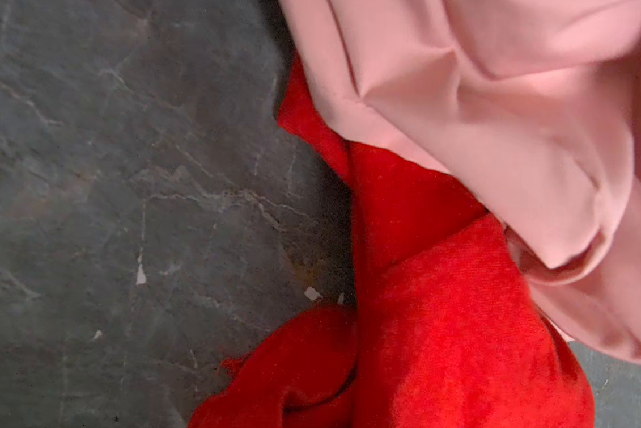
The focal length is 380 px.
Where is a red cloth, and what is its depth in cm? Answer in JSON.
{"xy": [454, 347], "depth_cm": 10.4}
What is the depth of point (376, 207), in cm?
11.0
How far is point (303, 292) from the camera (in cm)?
13.2
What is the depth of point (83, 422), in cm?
9.2
